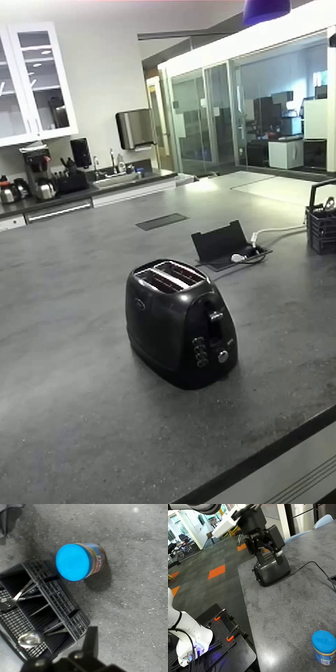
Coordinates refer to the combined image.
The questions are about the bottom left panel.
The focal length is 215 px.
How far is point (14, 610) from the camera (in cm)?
56.1
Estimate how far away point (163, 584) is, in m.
0.53
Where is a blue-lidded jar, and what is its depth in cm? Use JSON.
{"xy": [73, 562], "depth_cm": 42.1}
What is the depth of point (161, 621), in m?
0.56
